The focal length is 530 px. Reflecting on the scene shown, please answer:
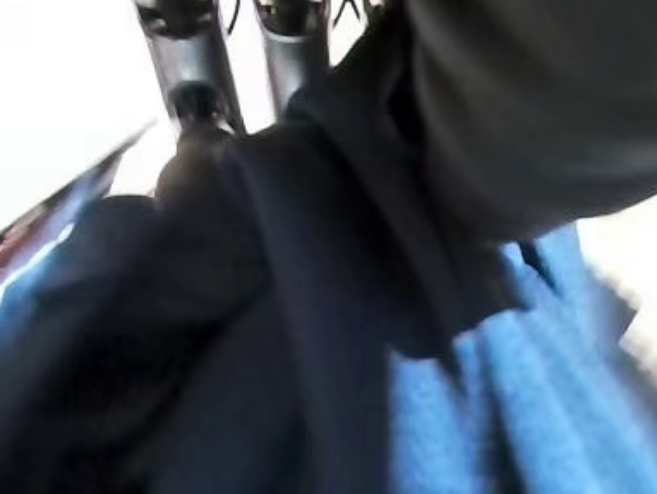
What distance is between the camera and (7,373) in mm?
63

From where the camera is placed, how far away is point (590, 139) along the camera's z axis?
2.46 inches

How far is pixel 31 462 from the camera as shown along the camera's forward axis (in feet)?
0.204

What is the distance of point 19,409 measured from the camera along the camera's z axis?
0.205 feet

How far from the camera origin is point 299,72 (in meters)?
0.115

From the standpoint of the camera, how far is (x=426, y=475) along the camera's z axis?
0.060 metres

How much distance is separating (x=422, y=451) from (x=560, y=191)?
0.120 feet

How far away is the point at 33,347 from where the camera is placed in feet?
0.213

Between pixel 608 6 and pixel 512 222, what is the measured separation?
2.9 cm

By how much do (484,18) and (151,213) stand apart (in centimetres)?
4.7

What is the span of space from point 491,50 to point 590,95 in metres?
0.011

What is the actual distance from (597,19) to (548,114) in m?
0.012

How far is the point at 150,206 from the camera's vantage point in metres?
0.075

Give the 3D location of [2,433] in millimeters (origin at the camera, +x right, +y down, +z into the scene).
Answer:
(-38, 22, 61)

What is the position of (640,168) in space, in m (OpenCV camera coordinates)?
(0.036, -0.009, 0.064)

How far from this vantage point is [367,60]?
0.271 feet

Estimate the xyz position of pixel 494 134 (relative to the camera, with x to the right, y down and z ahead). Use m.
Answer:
(0.020, -0.013, 0.067)
